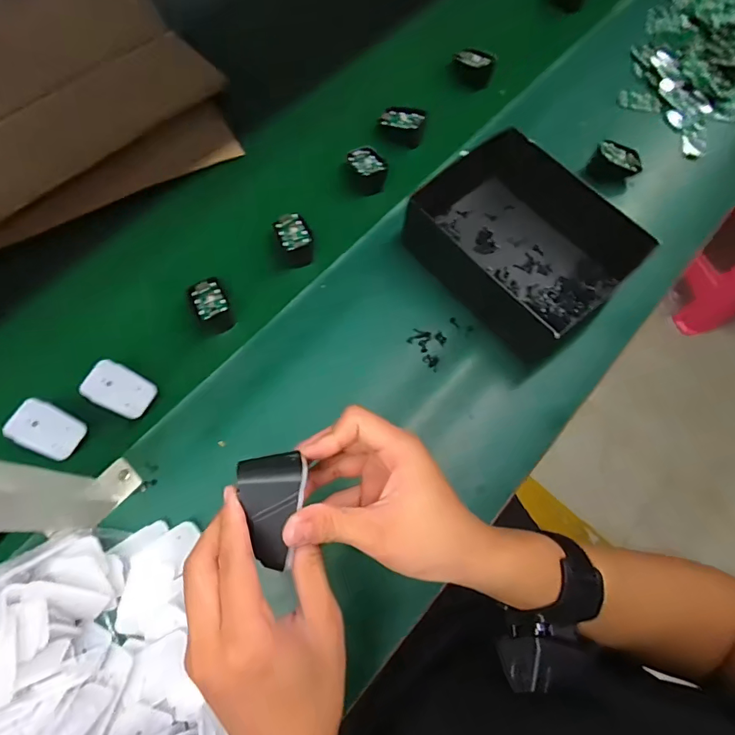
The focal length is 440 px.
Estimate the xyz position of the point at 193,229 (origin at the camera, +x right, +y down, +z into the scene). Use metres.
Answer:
(-0.286, -0.227, 0.717)

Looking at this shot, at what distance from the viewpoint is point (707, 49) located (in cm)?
74.4

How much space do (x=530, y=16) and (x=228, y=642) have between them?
1.000 meters

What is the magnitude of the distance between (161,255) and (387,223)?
0.387 meters

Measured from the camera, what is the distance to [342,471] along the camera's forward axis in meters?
0.321

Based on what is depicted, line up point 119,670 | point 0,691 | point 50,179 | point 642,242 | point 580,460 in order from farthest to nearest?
1. point 580,460
2. point 50,179
3. point 642,242
4. point 119,670
5. point 0,691

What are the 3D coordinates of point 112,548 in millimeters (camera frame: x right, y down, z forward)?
(-256, 182, 439)

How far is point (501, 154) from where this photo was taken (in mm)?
583

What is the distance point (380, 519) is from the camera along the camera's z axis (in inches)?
10.53

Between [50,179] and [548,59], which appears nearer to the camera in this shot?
[50,179]

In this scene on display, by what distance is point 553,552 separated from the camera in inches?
11.67

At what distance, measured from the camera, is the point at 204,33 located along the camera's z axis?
2.296 ft

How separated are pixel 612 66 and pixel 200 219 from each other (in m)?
0.735

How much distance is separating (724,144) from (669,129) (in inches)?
3.30

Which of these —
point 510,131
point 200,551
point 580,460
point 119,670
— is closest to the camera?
point 200,551

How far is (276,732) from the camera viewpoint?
0.761ft

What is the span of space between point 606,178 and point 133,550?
0.828m

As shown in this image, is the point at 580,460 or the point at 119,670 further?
the point at 580,460

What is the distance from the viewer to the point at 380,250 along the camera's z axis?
1.809 feet

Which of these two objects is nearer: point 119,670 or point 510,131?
point 119,670

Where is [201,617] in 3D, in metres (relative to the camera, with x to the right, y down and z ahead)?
(-0.088, 0.132, 0.231)

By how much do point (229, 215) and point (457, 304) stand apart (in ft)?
1.357

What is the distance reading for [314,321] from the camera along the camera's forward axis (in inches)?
21.96
